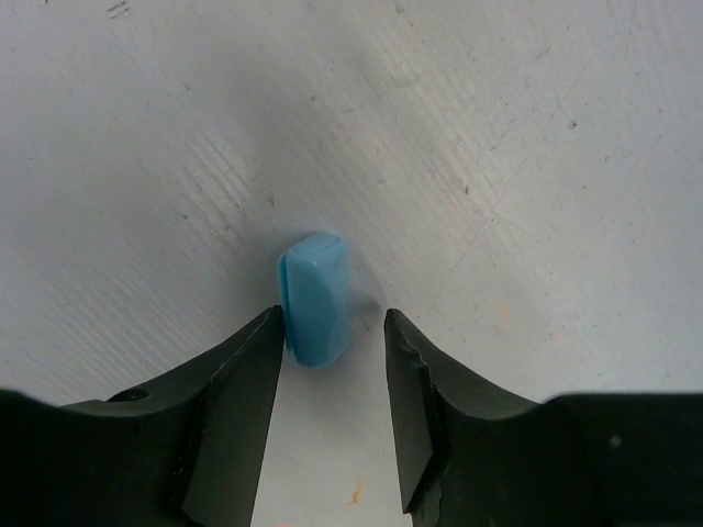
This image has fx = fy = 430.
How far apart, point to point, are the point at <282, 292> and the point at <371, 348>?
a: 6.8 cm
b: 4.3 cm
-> b: 4.3 cm
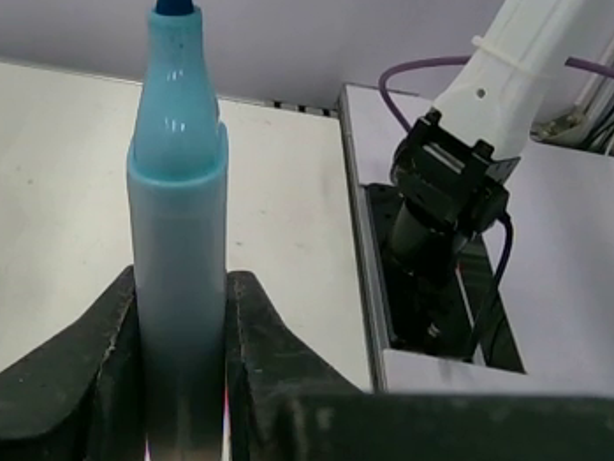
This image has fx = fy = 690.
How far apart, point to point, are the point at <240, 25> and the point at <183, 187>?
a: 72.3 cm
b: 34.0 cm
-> a: 72.3 cm
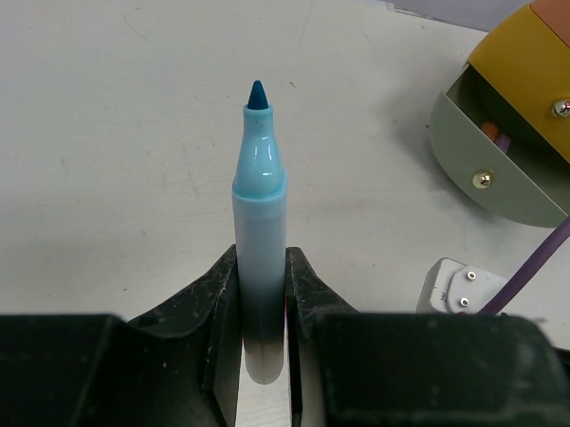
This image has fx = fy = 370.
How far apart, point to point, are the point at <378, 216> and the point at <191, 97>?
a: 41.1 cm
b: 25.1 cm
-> b: 25.1 cm
